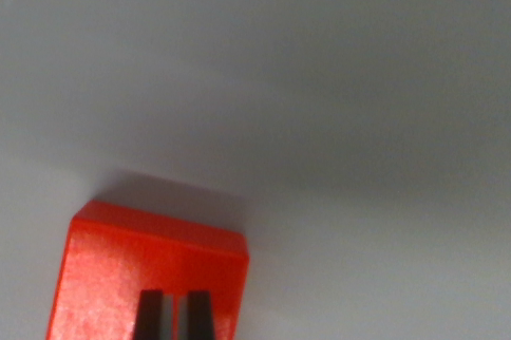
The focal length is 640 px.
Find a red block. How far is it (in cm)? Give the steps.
Pixel: (122, 250)
Endpoints: (62, 268), (238, 305)
Size in pixels = √((238 − 62)² + (305 − 268)²) = 180 px
Actual size ≈ 4.3 cm
Depth = focal length × actual size ÷ size in pixels = 640 × 4.3 ÷ 180 = 15.3 cm
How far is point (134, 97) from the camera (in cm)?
17.2
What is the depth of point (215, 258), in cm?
15.4
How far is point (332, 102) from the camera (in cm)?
16.9
